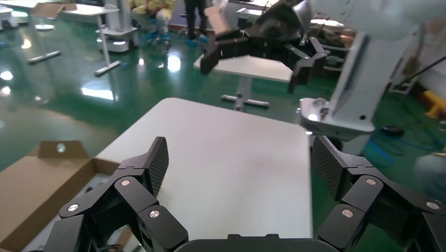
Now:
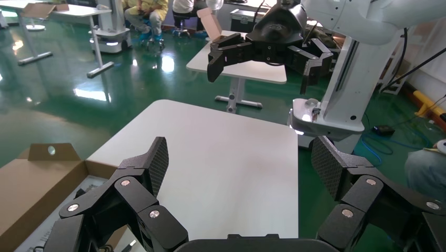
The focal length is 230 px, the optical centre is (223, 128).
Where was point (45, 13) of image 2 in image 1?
[54, 12]
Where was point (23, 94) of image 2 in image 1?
[32, 93]
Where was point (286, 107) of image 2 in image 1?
[293, 106]
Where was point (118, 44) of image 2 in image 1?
[125, 43]
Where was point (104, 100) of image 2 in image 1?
[111, 98]
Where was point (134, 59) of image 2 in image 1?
[141, 58]
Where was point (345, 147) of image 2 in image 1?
[353, 147]
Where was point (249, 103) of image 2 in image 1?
[256, 102]
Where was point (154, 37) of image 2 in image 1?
[160, 36]
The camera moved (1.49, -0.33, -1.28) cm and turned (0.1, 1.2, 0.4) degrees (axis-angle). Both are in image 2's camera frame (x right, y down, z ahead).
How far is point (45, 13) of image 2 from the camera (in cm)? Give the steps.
Match in image 1: (54, 12)
Lens distortion: small
Without the rotation = (54, 12) rotated by (-0.1, -1.2, -0.4) degrees = (46, 12)
Disparity in x = 46 - 45 = 1 px, too small to triangulate
Depth ~ 261.2 cm
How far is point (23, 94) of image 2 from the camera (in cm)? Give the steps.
Match in image 1: (32, 93)
Lens distortion: small
Without the rotation = (32, 93) rotated by (-0.1, -1.2, -0.4) degrees = (24, 94)
Disparity in x = 24 - 23 = 1 px, too small to triangulate
Depth ~ 255.5 cm
